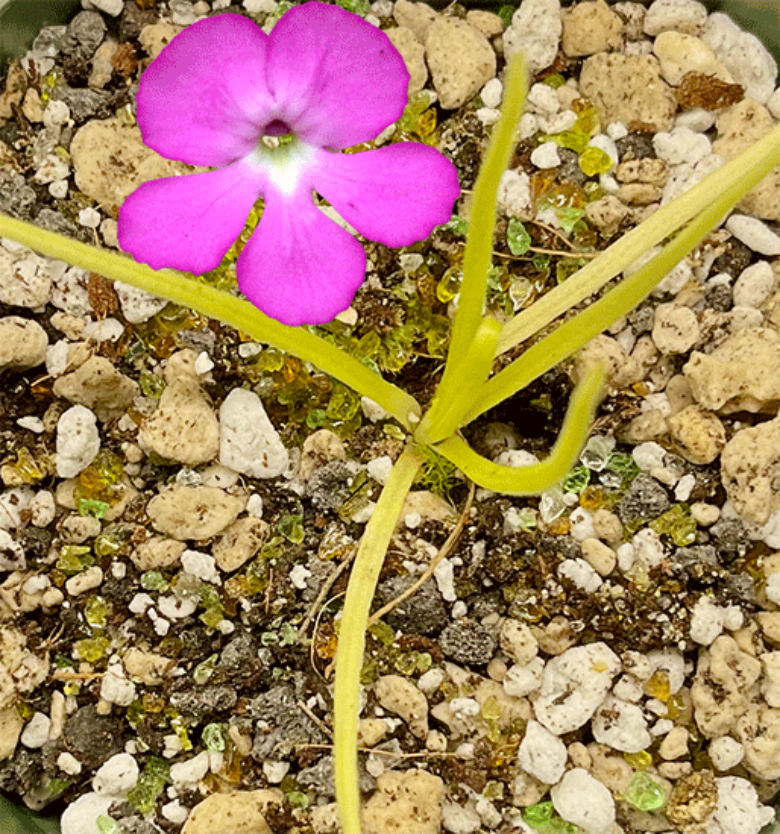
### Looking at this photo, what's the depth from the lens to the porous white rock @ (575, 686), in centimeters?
15.5

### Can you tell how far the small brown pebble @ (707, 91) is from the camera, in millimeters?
162

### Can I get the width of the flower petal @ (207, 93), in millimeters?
14

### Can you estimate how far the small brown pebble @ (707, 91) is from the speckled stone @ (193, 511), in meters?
0.067

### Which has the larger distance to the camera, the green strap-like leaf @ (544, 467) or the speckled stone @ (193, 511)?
speckled stone

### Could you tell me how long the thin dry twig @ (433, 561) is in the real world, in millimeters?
17

